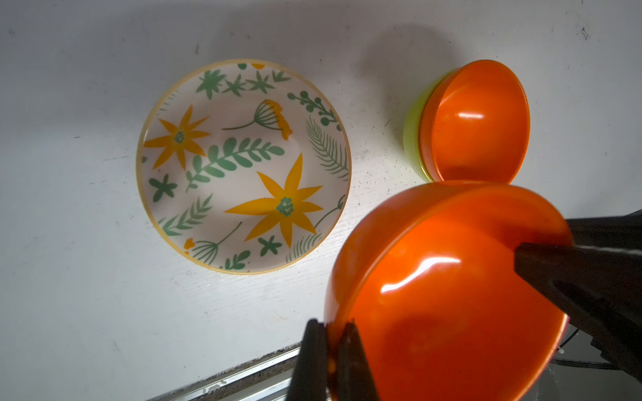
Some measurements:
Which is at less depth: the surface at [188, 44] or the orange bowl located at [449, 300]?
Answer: Comparing the surface at [188, 44] and the orange bowl located at [449, 300], the smaller distance from the camera belongs to the orange bowl located at [449, 300].
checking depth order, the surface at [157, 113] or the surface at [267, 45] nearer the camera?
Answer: In the depth comparison of the surface at [157, 113] and the surface at [267, 45], the closer one is the surface at [157, 113].
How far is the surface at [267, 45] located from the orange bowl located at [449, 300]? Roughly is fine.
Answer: Going straight from the surface at [267, 45] to the orange bowl located at [449, 300] covers 9 in.
